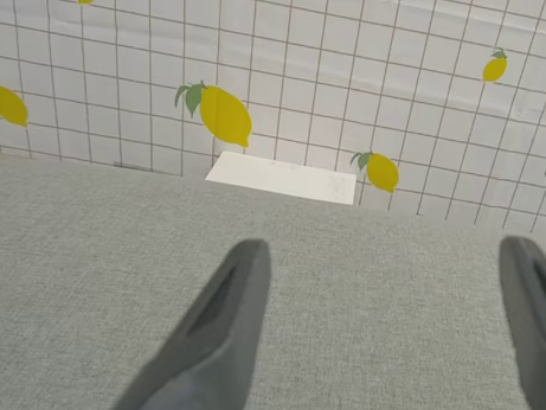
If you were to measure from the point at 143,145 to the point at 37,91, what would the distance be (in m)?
0.178

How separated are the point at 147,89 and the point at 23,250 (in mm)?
618

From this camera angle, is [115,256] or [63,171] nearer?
[115,256]

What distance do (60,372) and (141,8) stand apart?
0.705 m

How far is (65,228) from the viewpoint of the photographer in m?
0.371

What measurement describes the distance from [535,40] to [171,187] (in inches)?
24.00

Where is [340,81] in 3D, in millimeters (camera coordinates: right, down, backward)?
(102, -187, -866)

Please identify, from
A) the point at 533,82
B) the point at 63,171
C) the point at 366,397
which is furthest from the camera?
the point at 533,82

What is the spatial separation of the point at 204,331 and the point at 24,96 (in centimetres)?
98.0

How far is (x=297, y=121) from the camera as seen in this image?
2.983 feet

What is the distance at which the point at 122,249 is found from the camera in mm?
353

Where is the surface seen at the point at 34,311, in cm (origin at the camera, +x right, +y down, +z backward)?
(-11.5, 5.2, -30.2)

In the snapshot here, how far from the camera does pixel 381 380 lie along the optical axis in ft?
0.870

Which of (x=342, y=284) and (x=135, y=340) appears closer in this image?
(x=135, y=340)

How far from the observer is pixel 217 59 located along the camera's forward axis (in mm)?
885

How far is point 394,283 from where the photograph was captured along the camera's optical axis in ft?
1.097

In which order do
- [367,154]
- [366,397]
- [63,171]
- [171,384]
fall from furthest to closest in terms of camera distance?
[367,154], [63,171], [366,397], [171,384]

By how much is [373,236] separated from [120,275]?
16.1 centimetres

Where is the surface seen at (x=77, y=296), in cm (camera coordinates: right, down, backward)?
(-9.8, 4.7, -31.2)

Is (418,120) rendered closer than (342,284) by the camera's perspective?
No

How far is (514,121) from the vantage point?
2.764 feet

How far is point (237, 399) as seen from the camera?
92mm

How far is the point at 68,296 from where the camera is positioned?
312mm
